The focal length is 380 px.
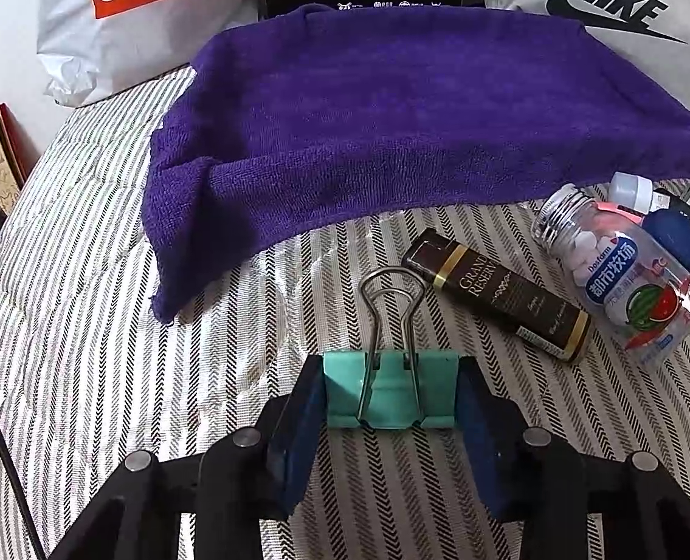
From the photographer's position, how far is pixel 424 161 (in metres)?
0.141

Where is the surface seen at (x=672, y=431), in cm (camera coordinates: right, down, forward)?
(12.2, 6.0, 9.2)

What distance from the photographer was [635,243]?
10.4cm

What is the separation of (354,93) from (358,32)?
9.2 centimetres

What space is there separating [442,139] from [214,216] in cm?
9.4

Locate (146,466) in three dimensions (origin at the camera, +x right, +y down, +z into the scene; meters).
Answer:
(-0.045, 0.041, 0.066)

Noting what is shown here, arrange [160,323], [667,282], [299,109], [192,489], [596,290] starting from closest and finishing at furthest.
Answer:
[192,489], [667,282], [596,290], [160,323], [299,109]

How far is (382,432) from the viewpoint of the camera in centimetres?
11.2

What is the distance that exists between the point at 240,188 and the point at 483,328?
10.5 cm

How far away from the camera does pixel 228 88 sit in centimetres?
21.4

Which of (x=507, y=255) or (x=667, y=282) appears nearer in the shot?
(x=667, y=282)

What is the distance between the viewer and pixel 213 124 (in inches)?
7.02

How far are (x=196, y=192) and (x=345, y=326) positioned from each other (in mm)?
74

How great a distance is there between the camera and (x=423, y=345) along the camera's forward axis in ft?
0.418

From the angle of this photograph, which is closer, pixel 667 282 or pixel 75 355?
pixel 667 282

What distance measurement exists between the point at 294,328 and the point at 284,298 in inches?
0.55

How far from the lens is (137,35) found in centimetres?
23.3

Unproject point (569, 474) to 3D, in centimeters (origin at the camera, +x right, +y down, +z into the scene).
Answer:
(4.3, 3.9, 5.7)

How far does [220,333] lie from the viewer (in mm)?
138

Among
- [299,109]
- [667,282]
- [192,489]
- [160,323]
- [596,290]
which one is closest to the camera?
[192,489]

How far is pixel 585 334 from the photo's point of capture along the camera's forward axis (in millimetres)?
113

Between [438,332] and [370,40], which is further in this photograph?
[370,40]

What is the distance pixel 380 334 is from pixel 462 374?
0.126 ft
